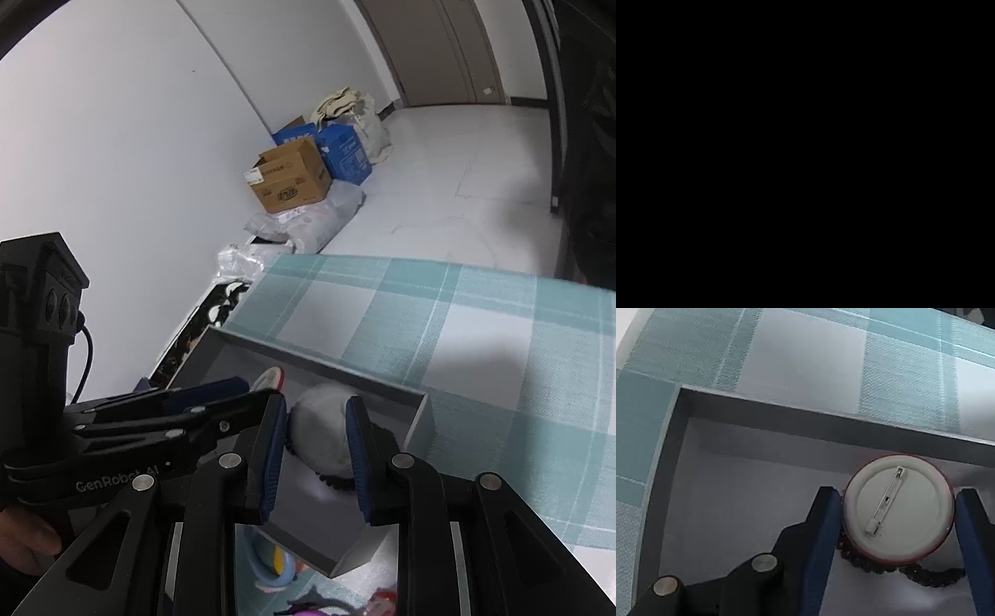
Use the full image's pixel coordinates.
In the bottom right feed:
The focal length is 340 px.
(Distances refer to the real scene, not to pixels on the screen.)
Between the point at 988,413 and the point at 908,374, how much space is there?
0.07 meters

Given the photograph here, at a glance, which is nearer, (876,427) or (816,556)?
(816,556)

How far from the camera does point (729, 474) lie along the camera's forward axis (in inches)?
6.80

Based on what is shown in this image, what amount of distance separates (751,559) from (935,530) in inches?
2.50

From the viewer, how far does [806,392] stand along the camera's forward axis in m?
0.20

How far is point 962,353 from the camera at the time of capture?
229mm

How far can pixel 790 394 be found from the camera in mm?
196

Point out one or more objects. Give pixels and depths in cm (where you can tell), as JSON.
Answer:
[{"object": "checked cloth", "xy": [808, 337], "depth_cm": 21.0}, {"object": "dark bead string", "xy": [924, 573]}, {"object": "round badge", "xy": [896, 509], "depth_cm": 11.7}, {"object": "grey tray", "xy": [794, 444], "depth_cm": 15.3}]

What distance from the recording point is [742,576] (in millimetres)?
79

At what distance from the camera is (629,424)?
0.17 meters

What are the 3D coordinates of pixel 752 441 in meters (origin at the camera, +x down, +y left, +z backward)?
(-0.009, 0.025, -0.156)

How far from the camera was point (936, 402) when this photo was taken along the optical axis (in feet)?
0.69

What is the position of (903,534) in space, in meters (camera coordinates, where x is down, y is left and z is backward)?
(0.026, -0.033, -0.113)

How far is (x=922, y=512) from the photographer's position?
4.47 inches

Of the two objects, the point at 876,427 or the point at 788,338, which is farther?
the point at 788,338

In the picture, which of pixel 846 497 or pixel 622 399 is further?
pixel 622 399

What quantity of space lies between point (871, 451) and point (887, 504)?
0.04 metres

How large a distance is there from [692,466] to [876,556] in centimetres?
9.5
